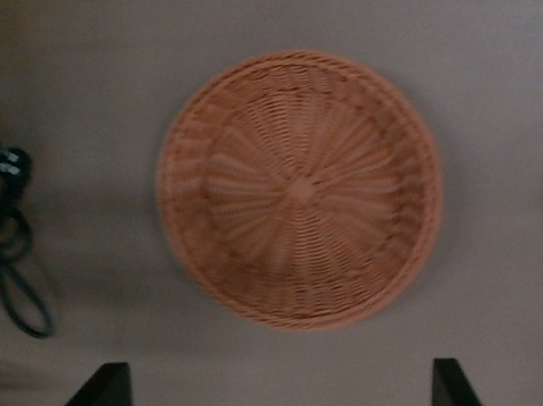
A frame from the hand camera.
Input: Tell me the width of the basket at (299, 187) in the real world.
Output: 293 mm
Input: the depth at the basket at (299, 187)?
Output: 574 mm
